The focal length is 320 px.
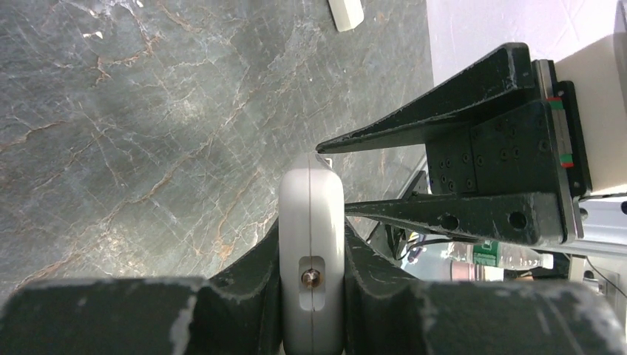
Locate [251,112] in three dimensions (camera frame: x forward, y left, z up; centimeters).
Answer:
(25.1, 5.3, 5.2)

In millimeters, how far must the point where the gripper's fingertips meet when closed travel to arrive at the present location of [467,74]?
100

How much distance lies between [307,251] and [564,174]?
114 millimetres

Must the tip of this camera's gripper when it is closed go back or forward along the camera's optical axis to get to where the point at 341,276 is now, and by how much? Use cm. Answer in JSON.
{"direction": "back", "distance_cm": 6.2}

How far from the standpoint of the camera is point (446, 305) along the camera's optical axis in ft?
0.132

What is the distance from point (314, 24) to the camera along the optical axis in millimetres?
318

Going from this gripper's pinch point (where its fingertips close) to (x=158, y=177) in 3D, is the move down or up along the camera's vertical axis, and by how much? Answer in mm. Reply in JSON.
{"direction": "up", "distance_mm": 19}

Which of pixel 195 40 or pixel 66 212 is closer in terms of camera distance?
pixel 66 212

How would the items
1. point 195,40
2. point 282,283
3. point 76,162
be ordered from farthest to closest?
1. point 195,40
2. point 76,162
3. point 282,283

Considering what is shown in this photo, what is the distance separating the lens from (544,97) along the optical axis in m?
0.138

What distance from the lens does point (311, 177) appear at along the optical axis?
0.088 meters

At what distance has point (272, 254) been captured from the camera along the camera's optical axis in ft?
0.315

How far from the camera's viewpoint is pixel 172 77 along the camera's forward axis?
0.639 ft

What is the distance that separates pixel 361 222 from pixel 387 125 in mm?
253

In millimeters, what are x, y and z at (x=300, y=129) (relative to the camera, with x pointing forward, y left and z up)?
(304, 17, 46)

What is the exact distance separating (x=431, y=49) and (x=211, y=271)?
2.440 feet

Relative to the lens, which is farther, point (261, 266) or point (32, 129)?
point (32, 129)

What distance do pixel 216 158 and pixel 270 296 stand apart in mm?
162

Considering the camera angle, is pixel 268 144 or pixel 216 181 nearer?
pixel 216 181

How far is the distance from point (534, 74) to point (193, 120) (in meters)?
0.190

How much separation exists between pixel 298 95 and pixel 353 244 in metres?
0.223

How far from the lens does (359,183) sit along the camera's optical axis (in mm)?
410

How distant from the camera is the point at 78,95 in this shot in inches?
6.08

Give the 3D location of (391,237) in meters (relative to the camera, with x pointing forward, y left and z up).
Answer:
(0.492, -0.112, -0.090)

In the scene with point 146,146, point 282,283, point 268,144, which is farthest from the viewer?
point 268,144

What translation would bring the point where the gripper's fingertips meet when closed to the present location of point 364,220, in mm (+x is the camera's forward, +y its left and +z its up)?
(276, -63, -38)

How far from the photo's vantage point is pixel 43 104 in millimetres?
144
